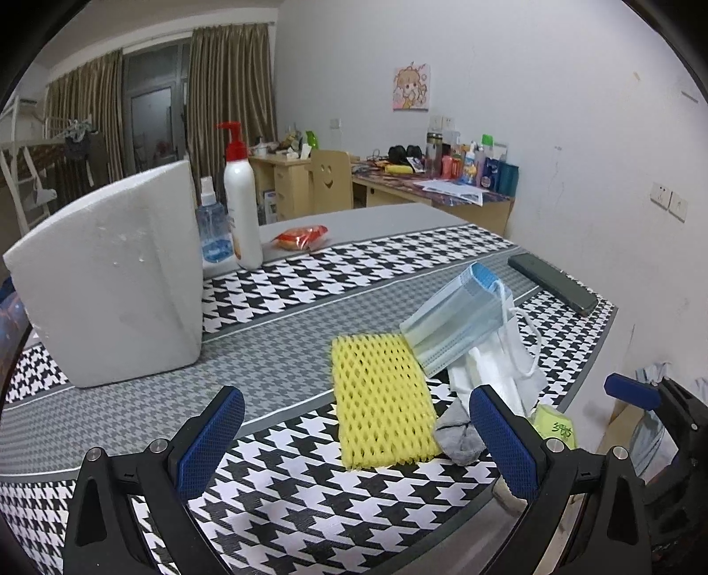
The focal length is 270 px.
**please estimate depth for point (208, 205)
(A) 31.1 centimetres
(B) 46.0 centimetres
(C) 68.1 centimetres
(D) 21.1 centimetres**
A

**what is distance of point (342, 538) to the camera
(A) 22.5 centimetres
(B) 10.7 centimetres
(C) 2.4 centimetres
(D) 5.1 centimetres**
B

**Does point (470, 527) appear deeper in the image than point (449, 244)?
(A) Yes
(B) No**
B

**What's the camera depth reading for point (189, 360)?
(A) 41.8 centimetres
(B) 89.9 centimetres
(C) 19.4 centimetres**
C

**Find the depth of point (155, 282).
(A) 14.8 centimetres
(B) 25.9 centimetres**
A

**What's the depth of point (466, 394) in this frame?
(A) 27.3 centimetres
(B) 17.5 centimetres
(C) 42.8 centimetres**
B

